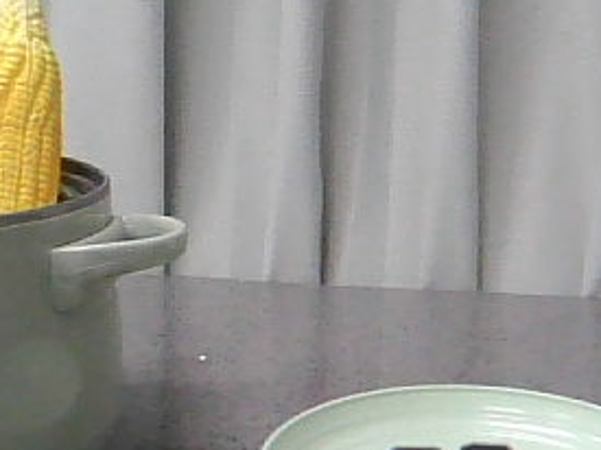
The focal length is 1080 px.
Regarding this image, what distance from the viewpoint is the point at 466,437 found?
0.528 metres

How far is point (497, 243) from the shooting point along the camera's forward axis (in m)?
0.873

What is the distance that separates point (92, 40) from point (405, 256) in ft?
0.960

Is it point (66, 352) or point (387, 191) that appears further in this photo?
point (387, 191)

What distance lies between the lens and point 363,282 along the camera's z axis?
88.5cm

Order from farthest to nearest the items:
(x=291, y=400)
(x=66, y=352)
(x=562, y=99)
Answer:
(x=562, y=99)
(x=291, y=400)
(x=66, y=352)

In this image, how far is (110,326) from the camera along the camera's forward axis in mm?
470

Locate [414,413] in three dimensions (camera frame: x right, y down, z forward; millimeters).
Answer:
(57, 96, 539)

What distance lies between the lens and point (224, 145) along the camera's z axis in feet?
2.908

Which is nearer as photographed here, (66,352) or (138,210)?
(66,352)

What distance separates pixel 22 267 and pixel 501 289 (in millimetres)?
538

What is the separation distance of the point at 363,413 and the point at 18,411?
17.9 centimetres

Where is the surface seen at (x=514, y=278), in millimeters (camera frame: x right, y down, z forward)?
(176, 44, 875)

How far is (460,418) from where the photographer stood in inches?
21.21

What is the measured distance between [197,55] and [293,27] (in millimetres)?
83

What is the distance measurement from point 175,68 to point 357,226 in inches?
7.38

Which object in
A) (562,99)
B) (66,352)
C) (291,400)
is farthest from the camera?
(562,99)

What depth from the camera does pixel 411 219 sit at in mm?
873

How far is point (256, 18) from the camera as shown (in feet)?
2.820

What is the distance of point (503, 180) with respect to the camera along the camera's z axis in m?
0.863

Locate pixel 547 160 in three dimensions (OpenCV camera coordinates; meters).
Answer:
(0.199, -0.053, 0.859)

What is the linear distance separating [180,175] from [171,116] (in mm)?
47
